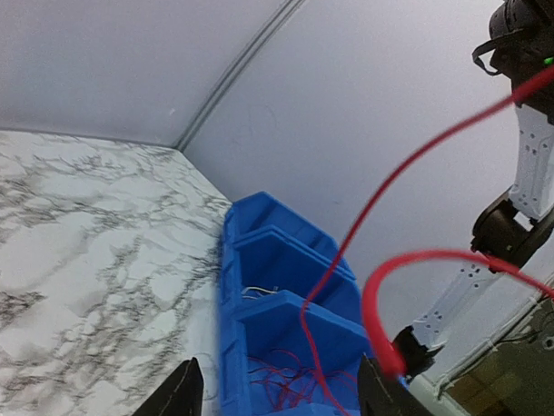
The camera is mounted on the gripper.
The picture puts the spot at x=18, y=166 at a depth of 0.33 m.
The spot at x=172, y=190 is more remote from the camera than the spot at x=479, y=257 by 0.24 m.
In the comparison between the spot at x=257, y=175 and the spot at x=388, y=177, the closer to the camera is the spot at x=388, y=177.
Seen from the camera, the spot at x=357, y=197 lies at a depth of 0.73 m.
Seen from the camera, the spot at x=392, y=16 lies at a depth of 0.67 m.
